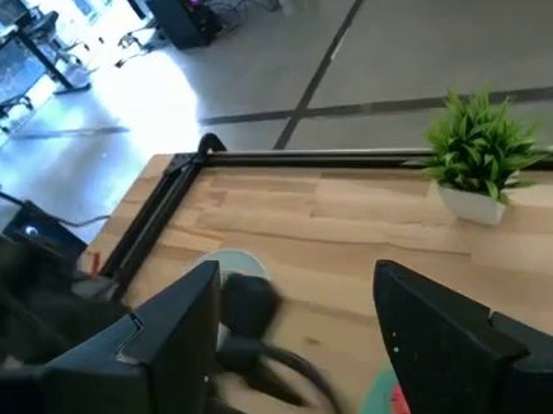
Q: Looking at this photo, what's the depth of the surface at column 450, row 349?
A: 0.07 m
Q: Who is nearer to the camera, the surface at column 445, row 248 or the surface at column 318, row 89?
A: The surface at column 445, row 248
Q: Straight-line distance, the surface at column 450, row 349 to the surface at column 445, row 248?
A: 0.46 m
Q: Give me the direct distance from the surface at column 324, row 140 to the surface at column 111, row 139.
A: 1.86 m
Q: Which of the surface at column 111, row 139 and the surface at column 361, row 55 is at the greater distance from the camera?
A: The surface at column 111, row 139
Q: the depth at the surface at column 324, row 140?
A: 2.07 m
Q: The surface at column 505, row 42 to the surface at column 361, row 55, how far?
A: 0.74 m
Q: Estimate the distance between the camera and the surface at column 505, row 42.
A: 1.96 m
